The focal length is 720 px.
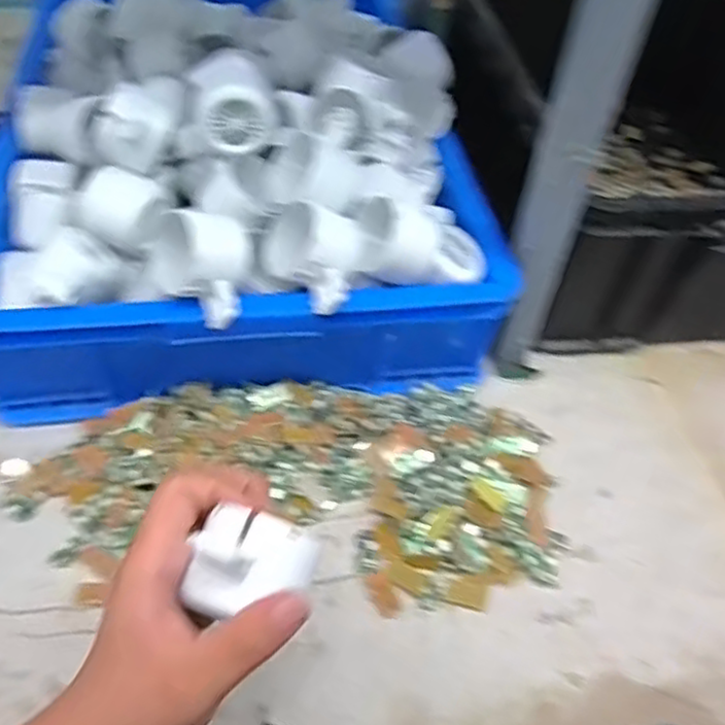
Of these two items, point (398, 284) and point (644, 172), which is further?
point (644, 172)

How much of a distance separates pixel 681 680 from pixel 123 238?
504 mm

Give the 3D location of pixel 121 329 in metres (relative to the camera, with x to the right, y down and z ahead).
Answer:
(-0.170, -0.024, 0.506)

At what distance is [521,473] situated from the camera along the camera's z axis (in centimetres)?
56.5

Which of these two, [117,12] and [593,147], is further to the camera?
[117,12]

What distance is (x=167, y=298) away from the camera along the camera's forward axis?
19.71 inches

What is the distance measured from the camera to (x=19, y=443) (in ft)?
1.835

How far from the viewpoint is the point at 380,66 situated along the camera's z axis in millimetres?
680

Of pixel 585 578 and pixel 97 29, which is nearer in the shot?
pixel 585 578

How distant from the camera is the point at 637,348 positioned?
0.682 m

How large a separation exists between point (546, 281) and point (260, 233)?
0.739ft

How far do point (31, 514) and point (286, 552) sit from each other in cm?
28.1

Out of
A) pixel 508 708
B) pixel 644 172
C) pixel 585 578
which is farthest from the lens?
pixel 644 172

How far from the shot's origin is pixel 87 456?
54.3cm

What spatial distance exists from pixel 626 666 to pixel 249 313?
34.2cm

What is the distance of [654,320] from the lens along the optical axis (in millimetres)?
650

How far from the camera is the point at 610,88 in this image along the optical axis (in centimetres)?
45.7

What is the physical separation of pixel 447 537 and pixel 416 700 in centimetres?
11.1

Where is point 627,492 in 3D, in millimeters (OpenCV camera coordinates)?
(205, 101, 567)

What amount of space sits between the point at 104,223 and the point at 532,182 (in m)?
0.324

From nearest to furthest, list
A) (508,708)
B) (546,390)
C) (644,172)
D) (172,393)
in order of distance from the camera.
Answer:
1. (508,708)
2. (172,393)
3. (546,390)
4. (644,172)

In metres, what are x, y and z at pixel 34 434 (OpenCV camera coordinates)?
(-0.258, 0.056, 0.563)

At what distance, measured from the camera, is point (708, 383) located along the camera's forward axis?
2.177 feet
